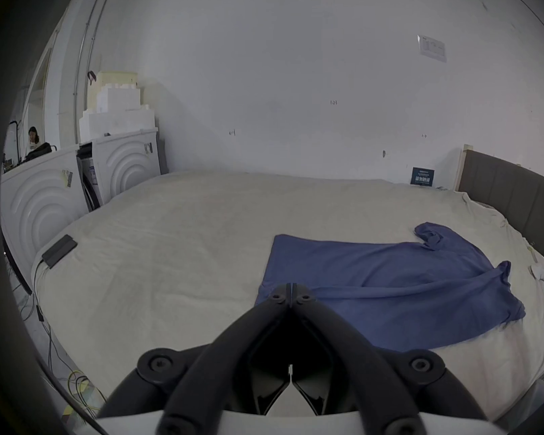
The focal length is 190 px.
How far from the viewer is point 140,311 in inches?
11.46

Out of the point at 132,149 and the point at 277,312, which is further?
the point at 132,149

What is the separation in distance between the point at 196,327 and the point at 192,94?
4.584 feet

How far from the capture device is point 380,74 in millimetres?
775

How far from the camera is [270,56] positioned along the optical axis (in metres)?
0.880

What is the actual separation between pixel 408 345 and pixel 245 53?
147.6cm

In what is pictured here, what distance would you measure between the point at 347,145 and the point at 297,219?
0.711m

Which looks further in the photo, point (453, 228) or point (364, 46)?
point (364, 46)

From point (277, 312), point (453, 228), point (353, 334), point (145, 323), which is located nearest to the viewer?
point (353, 334)

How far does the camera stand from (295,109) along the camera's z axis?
100.6 centimetres

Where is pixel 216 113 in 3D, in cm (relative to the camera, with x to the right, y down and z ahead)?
(-38.6, -68.3, 112.6)

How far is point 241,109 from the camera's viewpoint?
1.077 metres

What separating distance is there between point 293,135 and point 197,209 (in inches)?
29.18

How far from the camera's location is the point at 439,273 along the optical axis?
0.329 m

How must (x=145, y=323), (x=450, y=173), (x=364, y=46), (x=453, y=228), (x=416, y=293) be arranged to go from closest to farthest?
(x=145, y=323) → (x=416, y=293) → (x=453, y=228) → (x=364, y=46) → (x=450, y=173)

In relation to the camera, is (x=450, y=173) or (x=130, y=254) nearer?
(x=130, y=254)

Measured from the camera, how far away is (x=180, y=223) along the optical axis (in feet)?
1.939

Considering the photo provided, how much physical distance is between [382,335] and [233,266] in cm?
33.2

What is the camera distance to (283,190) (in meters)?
0.855

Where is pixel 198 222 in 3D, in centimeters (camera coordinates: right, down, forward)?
(-23.9, 1.9, 59.2)

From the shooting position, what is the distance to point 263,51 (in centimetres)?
87.1

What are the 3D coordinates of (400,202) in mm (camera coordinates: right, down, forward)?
(562, -57, 714)

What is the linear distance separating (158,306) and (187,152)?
49.70 inches
